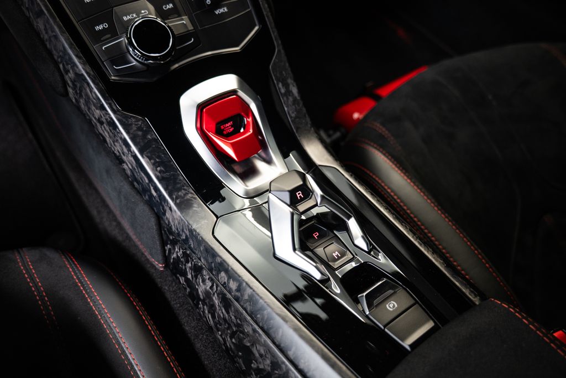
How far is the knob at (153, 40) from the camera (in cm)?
42.0
